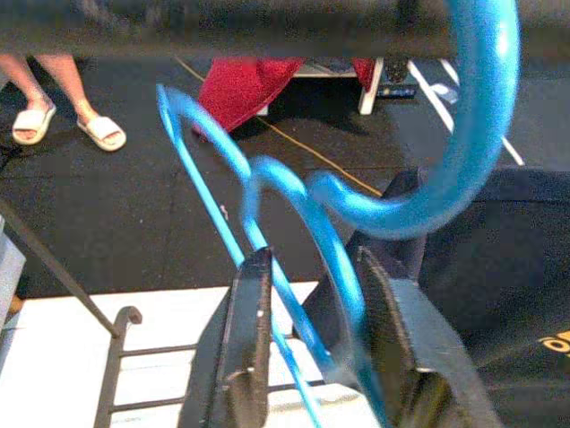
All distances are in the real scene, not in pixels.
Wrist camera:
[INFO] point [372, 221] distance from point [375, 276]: 0.6 inches
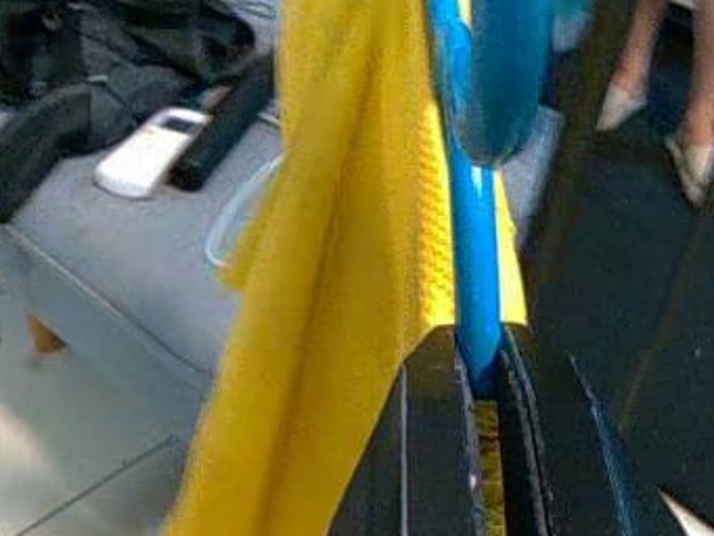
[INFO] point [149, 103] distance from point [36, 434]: 18.1 inches
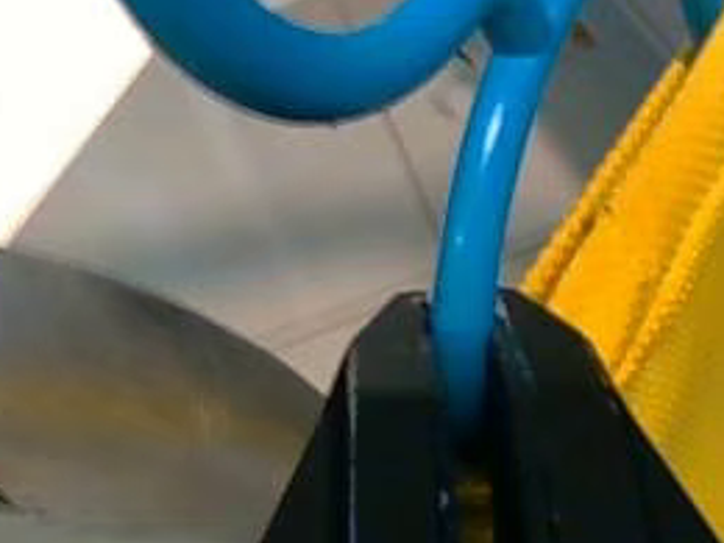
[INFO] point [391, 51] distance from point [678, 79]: 2.4 inches
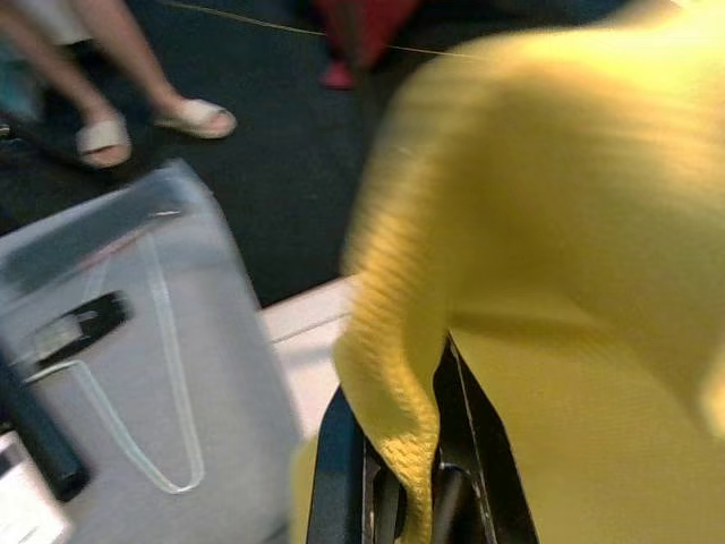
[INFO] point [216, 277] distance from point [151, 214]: 6.0 inches
